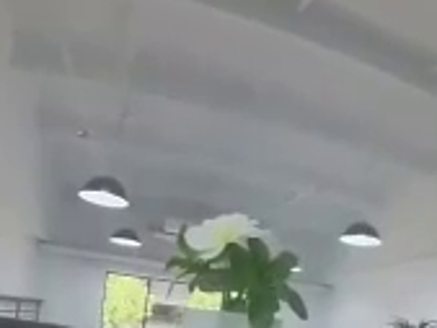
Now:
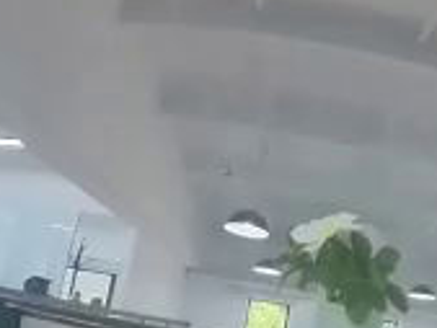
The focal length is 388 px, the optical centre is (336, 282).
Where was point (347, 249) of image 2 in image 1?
[245, 254]
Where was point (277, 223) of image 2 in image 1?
[139, 193]
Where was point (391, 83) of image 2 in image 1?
[265, 52]
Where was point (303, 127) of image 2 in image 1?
[170, 91]
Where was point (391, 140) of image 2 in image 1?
[261, 110]
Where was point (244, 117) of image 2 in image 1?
[106, 76]
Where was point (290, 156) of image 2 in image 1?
[154, 120]
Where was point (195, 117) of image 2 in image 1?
[51, 73]
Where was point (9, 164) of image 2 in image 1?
out of view
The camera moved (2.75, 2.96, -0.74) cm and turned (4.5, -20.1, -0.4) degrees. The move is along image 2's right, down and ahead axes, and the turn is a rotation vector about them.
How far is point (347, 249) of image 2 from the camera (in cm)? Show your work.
Match in image 1: (245, 254)
Lens distortion: small
Without the rotation = (245, 254) rotated by (-4.5, 20.1, 0.4) degrees = (383, 285)
Shift in x = 383 - 347 = 36 px
Pixels from centre = 383 - 336 = 47 px
Depth = (focal length * move right - pixels from centre * move ahead) / shift = (388 * 2.75 - 47 * (-0.74)) / 36 = (1067 - (-34.78)) / 36 = 1101.78 / 36 = 30.6 cm
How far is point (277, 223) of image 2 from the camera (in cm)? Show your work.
Match in image 1: (139, 193)
Lens distortion: too large to triangulate
Depth ≈ 580.9 cm
